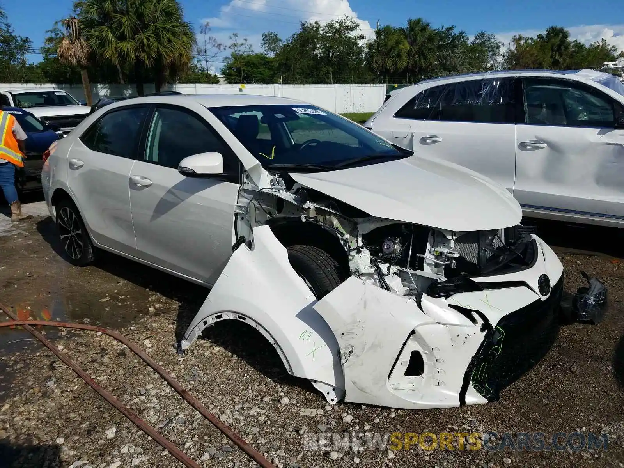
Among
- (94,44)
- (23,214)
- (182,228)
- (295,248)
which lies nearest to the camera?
(295,248)

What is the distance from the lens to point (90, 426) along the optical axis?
2877 millimetres

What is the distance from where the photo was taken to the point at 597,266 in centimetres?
496

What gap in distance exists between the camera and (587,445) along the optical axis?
2596 millimetres

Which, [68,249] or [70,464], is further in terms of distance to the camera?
[68,249]

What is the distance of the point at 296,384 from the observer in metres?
3.19

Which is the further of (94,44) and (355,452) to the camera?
(94,44)

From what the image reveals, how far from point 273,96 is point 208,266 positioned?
165 centimetres

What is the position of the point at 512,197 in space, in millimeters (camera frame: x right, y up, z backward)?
(1325, 241, -3529)

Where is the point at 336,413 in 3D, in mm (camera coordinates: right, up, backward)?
(136, -985, -2918)

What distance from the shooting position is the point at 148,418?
2.93 m

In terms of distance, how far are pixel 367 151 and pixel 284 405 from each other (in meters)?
1.94

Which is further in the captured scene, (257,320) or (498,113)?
(498,113)

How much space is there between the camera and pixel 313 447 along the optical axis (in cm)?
267

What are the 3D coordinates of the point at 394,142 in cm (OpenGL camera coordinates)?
(94, 104, -605)

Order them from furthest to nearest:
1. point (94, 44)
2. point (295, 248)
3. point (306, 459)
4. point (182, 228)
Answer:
1. point (94, 44)
2. point (182, 228)
3. point (295, 248)
4. point (306, 459)

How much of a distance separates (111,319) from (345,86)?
32.4m

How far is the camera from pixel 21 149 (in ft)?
25.4

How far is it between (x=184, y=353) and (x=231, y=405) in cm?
73

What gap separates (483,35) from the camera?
218 ft

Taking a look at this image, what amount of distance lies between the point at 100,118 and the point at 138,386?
105 inches

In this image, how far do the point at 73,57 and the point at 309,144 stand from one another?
23.6 m

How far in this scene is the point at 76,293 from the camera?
4.79 metres
